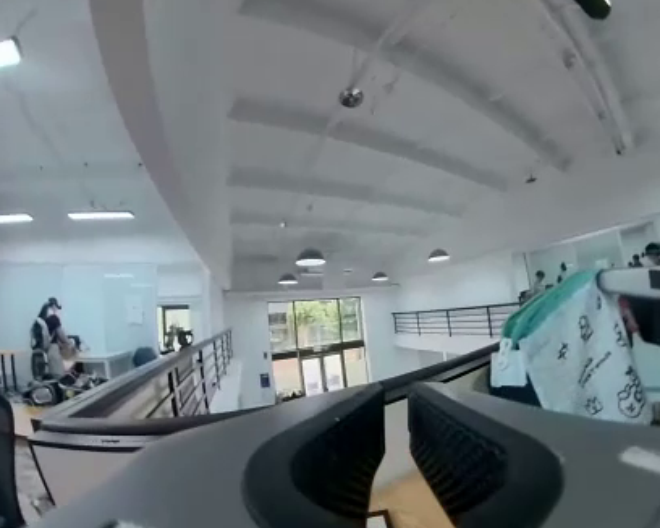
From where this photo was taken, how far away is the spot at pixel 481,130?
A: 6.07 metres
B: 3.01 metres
B
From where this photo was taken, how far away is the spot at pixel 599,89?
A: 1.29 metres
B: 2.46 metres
A
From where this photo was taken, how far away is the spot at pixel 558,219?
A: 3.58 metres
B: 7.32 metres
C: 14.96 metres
A
